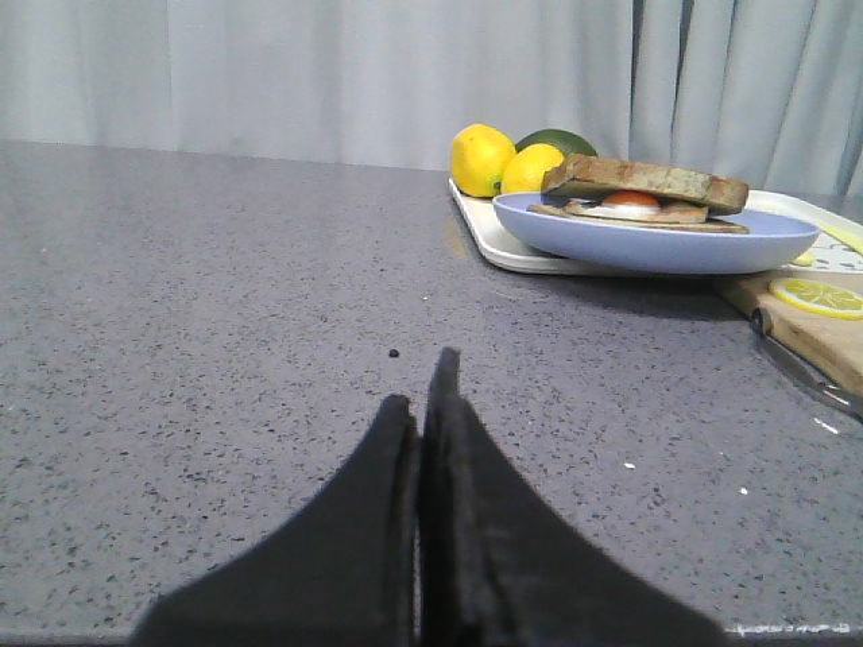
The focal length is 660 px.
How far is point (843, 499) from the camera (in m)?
0.262
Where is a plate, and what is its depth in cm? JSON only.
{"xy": [777, 239], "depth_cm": 39.7}
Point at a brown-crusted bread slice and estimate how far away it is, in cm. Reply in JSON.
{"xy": [583, 175], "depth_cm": 46.4}
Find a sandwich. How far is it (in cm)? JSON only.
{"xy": [639, 194], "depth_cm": 47.5}
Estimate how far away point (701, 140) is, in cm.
80.3
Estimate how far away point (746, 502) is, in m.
0.255
